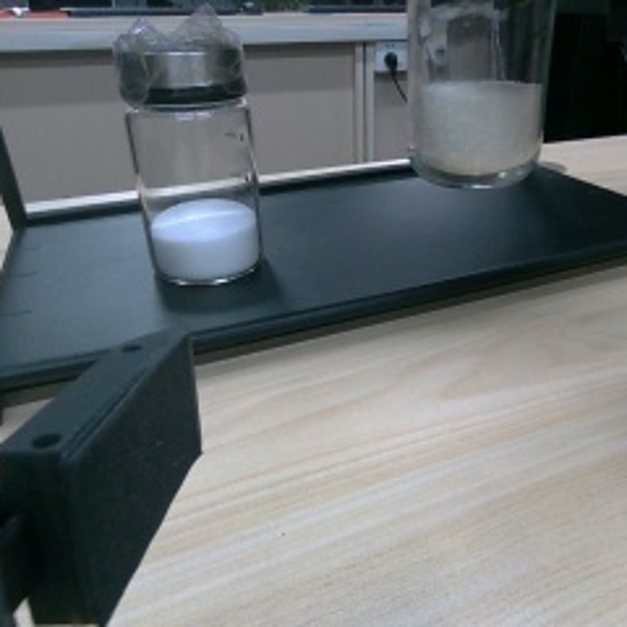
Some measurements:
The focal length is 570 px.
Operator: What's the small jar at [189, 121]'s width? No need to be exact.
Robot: Approximately 0.05 metres.
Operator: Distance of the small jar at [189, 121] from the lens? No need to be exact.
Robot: Approximately 0.24 metres.
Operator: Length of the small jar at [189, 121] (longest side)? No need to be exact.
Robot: Approximately 0.10 metres.
